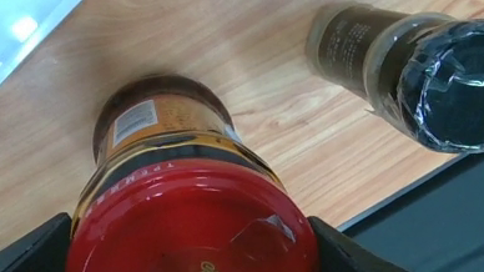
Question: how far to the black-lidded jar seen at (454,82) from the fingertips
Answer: The black-lidded jar seen at (454,82) is located 9 centimetres from the end effector's fingertips.

